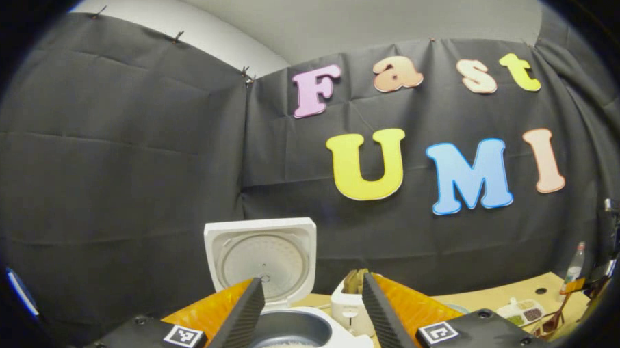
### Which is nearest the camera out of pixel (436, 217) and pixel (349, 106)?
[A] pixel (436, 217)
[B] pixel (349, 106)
A

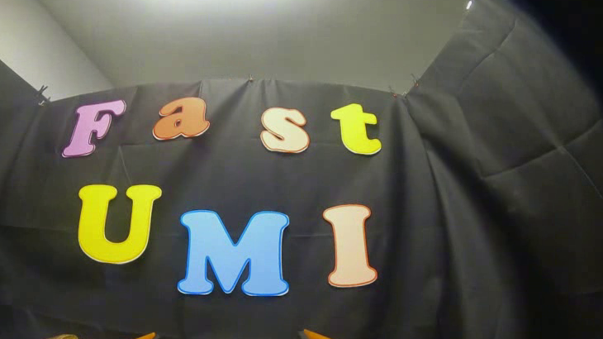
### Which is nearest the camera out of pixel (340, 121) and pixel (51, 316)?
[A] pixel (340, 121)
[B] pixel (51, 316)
B

